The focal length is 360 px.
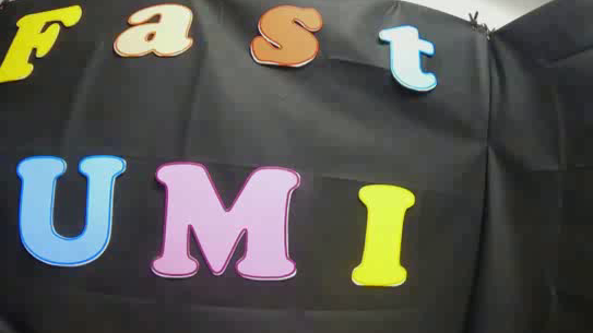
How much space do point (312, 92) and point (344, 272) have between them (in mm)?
581

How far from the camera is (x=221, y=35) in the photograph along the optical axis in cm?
100.4

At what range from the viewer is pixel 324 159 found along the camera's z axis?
962mm

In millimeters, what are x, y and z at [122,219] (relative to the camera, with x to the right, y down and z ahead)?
(-438, 133, 817)

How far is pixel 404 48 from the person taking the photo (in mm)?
1145

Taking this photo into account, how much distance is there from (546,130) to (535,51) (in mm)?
347

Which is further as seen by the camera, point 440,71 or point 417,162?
point 440,71

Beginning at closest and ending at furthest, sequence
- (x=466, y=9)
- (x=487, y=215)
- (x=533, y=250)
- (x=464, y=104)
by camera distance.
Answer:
(x=533, y=250) → (x=487, y=215) → (x=464, y=104) → (x=466, y=9)

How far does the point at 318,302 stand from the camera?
848 mm

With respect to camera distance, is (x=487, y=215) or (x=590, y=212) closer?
(x=590, y=212)

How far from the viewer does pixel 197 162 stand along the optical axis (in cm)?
89.0

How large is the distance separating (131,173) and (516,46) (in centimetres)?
131.8

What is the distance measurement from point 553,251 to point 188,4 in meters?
1.353

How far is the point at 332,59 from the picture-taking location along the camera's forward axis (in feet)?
3.488

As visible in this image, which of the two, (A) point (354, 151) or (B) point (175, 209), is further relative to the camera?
(A) point (354, 151)

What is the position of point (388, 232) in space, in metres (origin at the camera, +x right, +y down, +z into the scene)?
(0.250, 0.202, 0.942)

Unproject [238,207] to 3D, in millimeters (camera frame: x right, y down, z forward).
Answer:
(-145, 114, 878)

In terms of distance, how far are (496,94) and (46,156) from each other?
144.3 cm

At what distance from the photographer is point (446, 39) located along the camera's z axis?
1197 millimetres

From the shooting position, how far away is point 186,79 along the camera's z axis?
945 millimetres

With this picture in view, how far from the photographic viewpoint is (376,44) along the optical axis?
112.0 centimetres

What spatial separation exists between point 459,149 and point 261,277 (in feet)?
2.485

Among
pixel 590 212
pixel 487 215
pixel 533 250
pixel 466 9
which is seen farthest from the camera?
pixel 466 9
